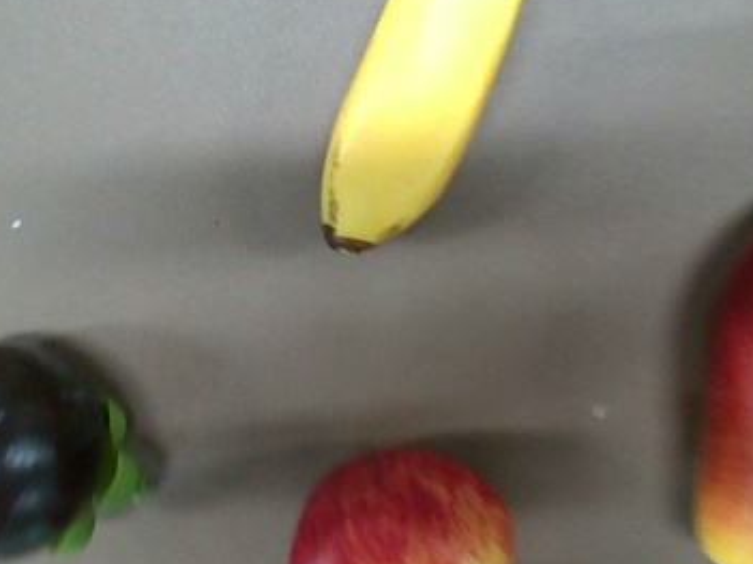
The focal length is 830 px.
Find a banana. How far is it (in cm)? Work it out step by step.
Pixel: (412, 108)
Edges: (386, 4), (507, 41)
Size in the image = √((507 − 386)² + (41 − 4)²) = 127 px
Physical size ≈ 3.1 cm
Distance from the camera = focal length × physical size / size in the image = 830 × 3.1 / 127 = 20.3 cm
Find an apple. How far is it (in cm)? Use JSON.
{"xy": [404, 547], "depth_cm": 22.0}
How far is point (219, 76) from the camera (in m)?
0.23
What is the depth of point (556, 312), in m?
0.26
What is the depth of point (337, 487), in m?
0.24
